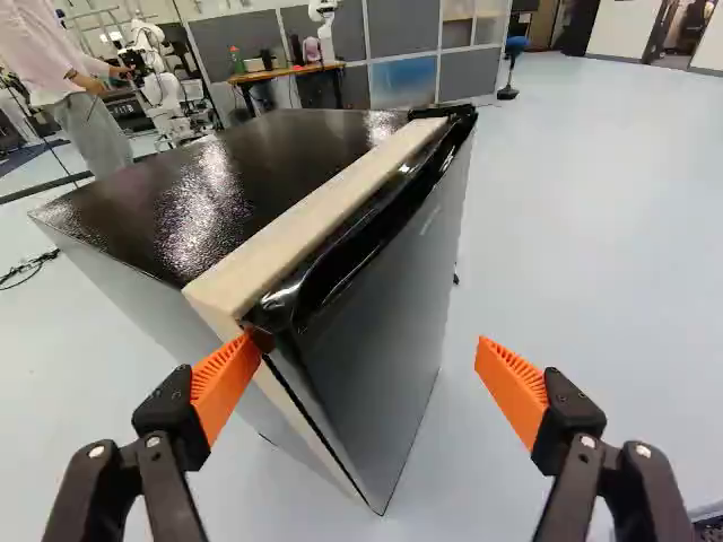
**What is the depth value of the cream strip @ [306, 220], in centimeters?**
About 22.1 cm.

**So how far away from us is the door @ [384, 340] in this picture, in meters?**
About 0.307 m.

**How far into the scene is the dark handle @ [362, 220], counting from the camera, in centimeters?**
About 22.2 cm.

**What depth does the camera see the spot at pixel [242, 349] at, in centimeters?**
About 15.5 cm.

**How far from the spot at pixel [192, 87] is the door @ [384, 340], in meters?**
About 2.988 m.

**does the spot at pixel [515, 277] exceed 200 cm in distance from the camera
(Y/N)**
N.

